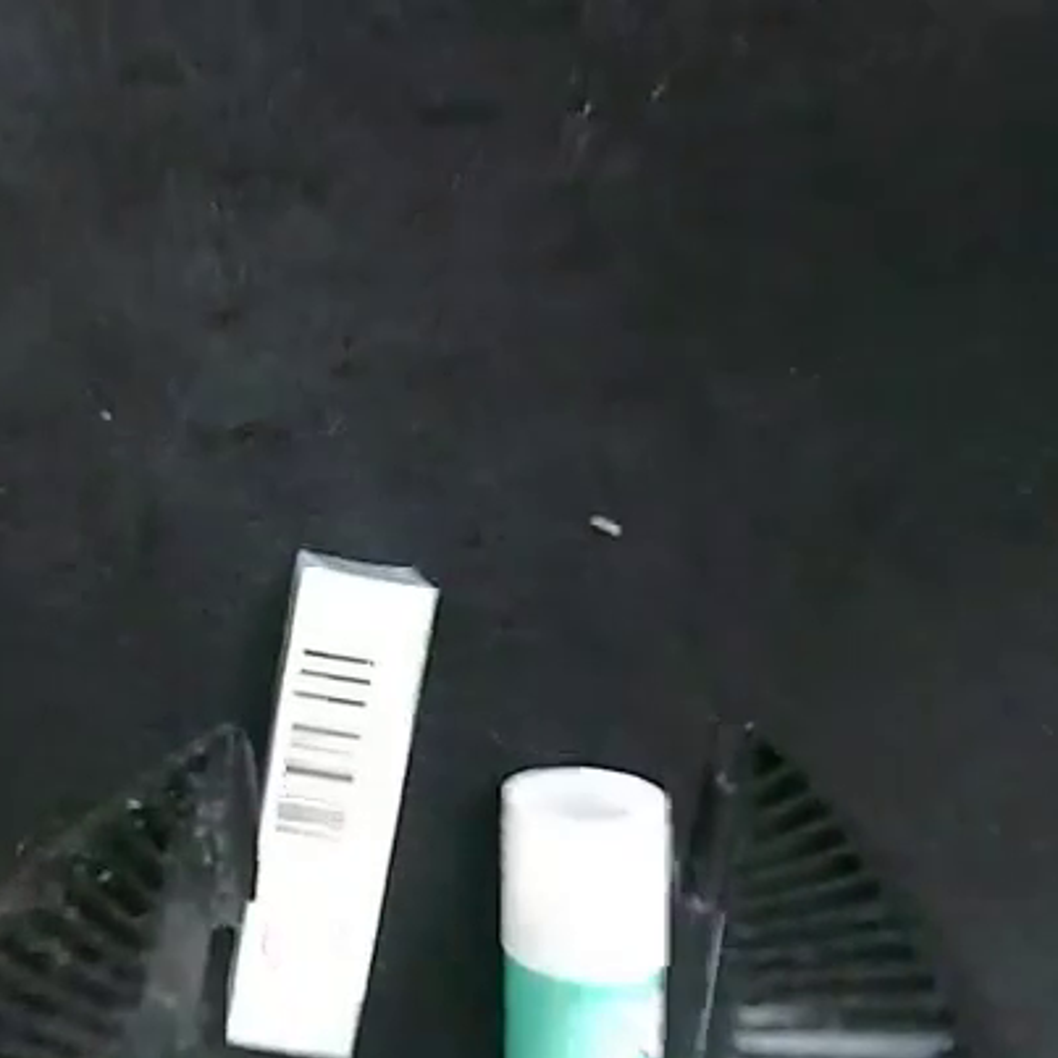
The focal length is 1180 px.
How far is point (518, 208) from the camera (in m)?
0.14
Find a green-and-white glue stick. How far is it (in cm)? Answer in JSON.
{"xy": [581, 1025], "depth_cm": 13.6}
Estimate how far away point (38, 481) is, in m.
0.14
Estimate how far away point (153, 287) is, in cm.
13.5
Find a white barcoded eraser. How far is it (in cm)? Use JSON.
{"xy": [329, 799], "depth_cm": 13.5}
